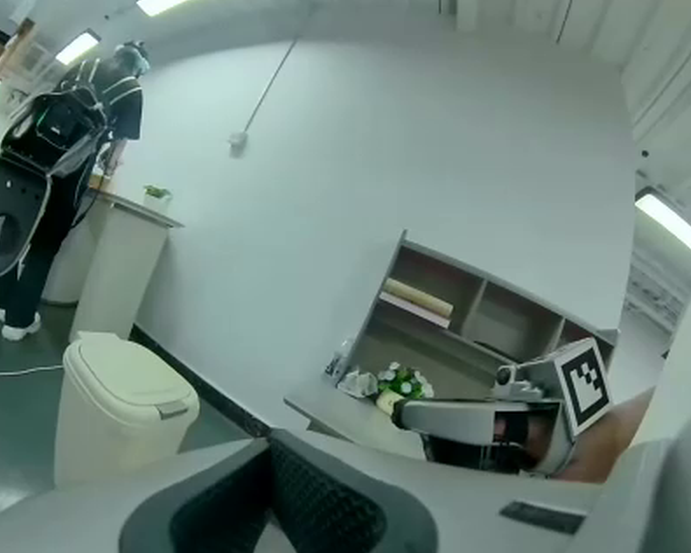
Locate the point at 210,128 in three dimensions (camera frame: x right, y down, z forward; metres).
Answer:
(-0.820, -0.995, 1.456)

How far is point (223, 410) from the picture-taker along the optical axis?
3.596ft

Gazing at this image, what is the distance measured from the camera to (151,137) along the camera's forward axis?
158.5 cm

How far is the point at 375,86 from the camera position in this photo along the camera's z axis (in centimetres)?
129.4

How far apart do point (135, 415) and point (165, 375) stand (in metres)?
0.155

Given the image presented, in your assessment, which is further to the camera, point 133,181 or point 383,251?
point 133,181

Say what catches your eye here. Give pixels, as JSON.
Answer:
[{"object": "person", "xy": [53, 205]}]

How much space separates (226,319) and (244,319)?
10.4 cm

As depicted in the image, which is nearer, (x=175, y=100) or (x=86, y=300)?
(x=86, y=300)

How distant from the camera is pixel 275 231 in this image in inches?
48.52

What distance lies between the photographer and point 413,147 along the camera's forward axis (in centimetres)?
119.4

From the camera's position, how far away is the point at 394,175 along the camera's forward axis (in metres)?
1.183

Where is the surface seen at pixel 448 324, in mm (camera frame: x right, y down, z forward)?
(352, 156, 894)

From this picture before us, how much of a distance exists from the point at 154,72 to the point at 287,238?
2.470 meters

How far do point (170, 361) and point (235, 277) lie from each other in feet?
2.057

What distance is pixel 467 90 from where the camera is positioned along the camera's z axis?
47.61 inches

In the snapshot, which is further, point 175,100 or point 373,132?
point 175,100

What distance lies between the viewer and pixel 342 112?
1295 mm
